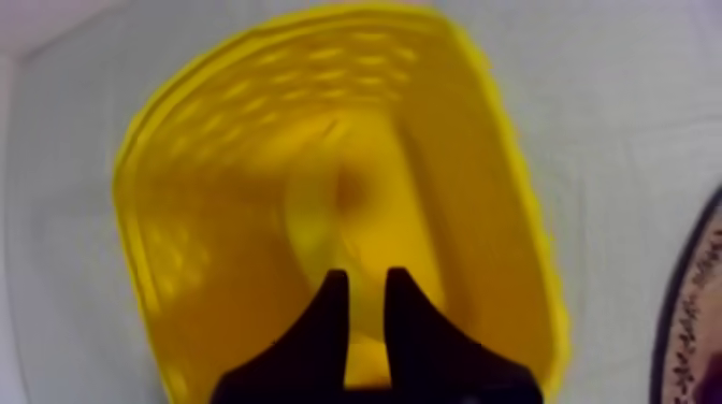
**Question:** How far is the spot at pixel <594, 53> beyond the yellow basket at <187, 269> as seen from the camera? A rough figure will do.
**Answer:** 5 cm

**Question:** Depth estimate for the spot at pixel <124, 66>, please. A rough figure will do.
**Answer:** 32 cm

**Question:** What's the range from the camera to the spot at pixel <684, 118>? A rough figure will do.
**Answer:** 26 cm

**Question:** please estimate depth for the spot at pixel <594, 92>
A rough figure will do.
**Answer:** 27 cm

